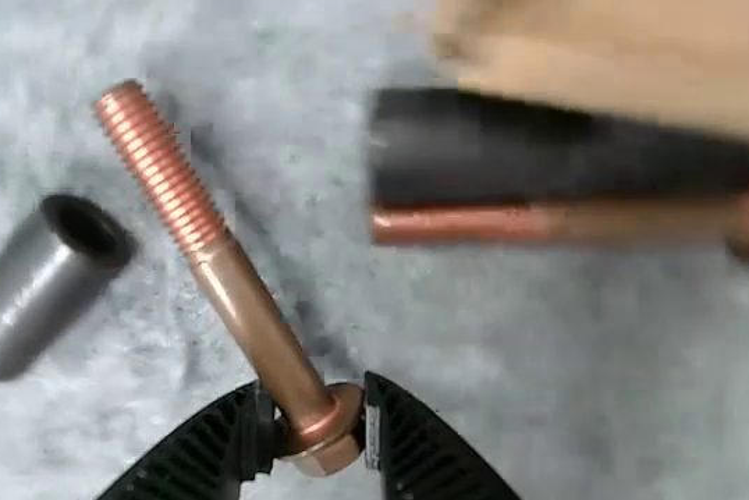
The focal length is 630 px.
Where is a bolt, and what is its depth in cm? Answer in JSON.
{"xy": [215, 266], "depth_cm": 11.0}
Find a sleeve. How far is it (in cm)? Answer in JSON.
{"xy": [35, 288], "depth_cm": 12.5}
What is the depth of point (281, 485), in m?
0.156
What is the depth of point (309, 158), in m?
0.118
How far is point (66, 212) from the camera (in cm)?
12.1
